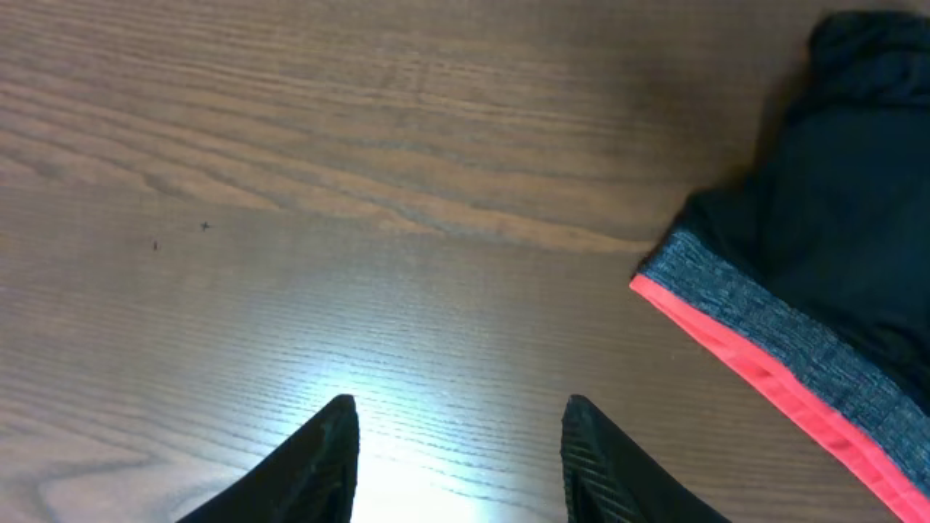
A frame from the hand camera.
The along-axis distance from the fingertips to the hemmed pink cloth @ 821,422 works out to 5.8 inches.
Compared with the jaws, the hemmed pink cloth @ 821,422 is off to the right.
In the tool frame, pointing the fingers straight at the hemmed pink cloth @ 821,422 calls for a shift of 8.6 inches right and 5.4 inches down.
